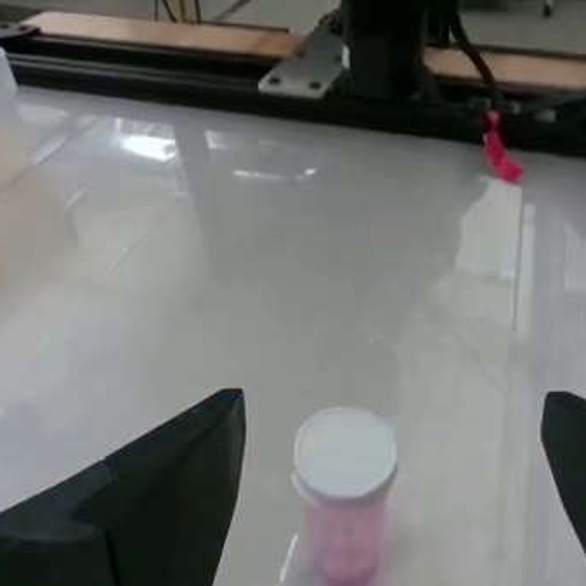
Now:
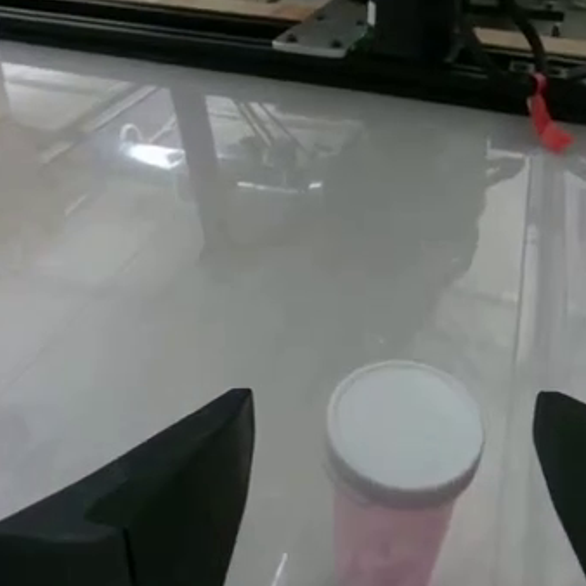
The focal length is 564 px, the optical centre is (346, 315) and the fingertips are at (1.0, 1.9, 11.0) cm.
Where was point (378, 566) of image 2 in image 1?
[342, 546]
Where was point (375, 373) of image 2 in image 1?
[329, 415]
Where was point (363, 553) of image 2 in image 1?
[327, 537]
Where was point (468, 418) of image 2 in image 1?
[389, 444]
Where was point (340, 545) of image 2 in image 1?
[311, 533]
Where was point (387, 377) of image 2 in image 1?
[336, 418]
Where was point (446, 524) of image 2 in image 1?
[380, 516]
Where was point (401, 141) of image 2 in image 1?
[376, 173]
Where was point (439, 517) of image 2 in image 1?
[375, 514]
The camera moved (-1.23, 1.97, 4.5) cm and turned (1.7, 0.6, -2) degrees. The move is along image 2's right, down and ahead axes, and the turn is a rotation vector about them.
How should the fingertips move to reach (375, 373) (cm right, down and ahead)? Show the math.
Match in image 1: (329, 415)
Lens distortion: small
Without the rotation = (329, 415) rotated by (-1.7, -0.6, 2) degrees = (319, 432)
Shift in y = 432 - 373 = 59 px
Pixels from centre = 432 - 315 = 117 px
Depth = (focal length · move down - pixels from centre · move ahead) / shift = (564 · 1.97 - 117 · 4.5) / 59 = (1111.08 - 526.5) / 59 = 584.58 / 59 = 9.9 cm
Right of the camera = (x - centre x) · depth / focal length = (375 - 346) · 9.9 / 564 = 0.5 cm
Down from the camera = (y - centre y) · depth / focal length = (373 - 315) · 9.9 / 564 = 1.0 cm
Offset = (right, down, depth) - fingertips = (0.5, 1.0, 9.9) - (1.0, 1.9, 11.0) = (-0.5, -0.9, -1.1) cm
Between the fingers? maybe
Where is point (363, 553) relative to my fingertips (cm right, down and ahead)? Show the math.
Match in image 1: (327, 537)
Lens distortion: small
Without the rotation = (327, 537) rotated by (-1.7, -0.6, 2) degrees = (313, 556)
Shift in x = 313 - 363 = -50 px
Pixels from centre = 313 - 346 = -33 px
Depth = (focal length · move right - pixels from centre · move ahead) / shift = (564 · (-1.23) - (-33) · 4.5) / (-50) = (-693.72 - (-148.5)) / (-50) = -545.22 / (-50) = 10.9 cm
Right of the camera = (x - centre x) · depth / focal length = (363 - 346) · 10.9 / 564 = 0.3 cm
Down from the camera = (y - centre y) · depth / focal length = (553 - 315) · 10.9 / 564 = 4.6 cm
Offset = (right, down, depth) - fingertips = (0.3, 4.6, 10.9) - (1.0, 1.9, 11.0) = (-0.7, 2.7, -0.1) cm
Between the fingers? no
